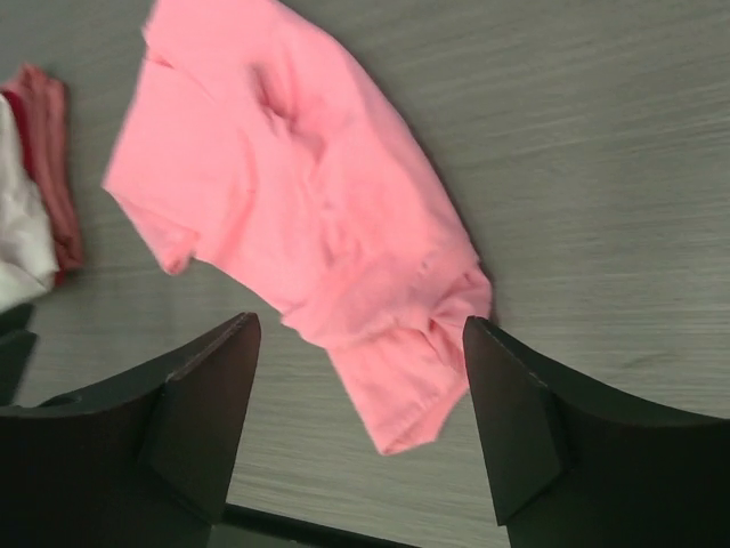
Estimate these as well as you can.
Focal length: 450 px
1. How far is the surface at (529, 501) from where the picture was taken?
Approximately 0.091 m.
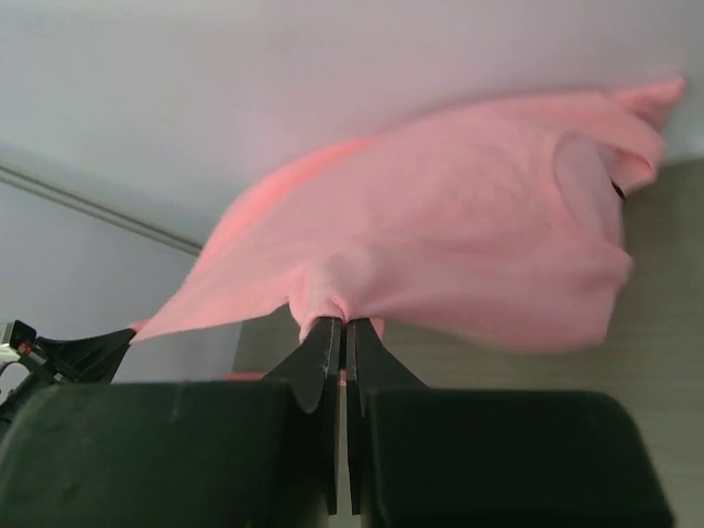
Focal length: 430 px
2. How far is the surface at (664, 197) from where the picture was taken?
Approximately 0.448 m.
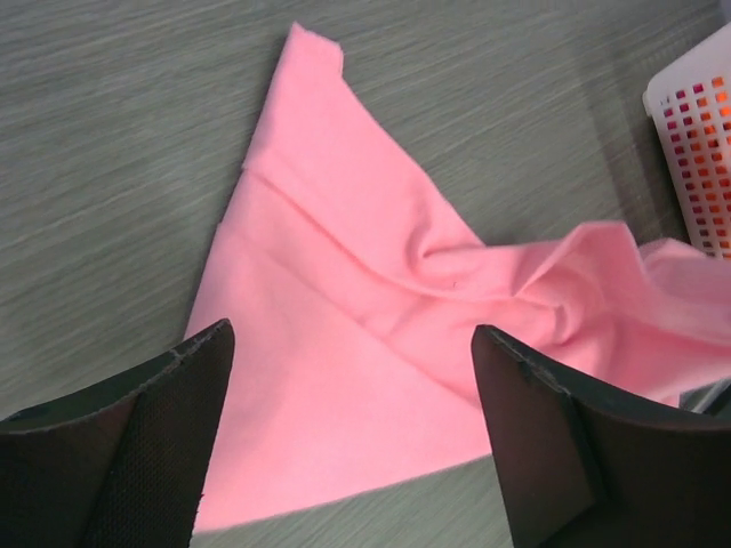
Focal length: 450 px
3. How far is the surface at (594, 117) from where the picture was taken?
Approximately 0.344 m.
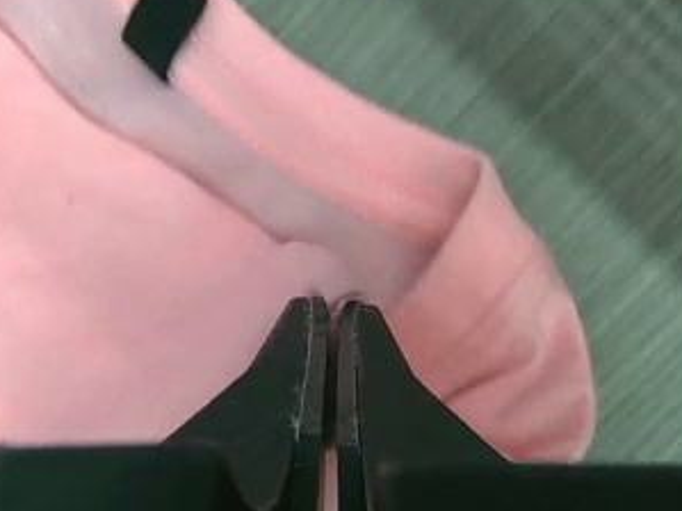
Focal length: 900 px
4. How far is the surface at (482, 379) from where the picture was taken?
Approximately 0.181 m.
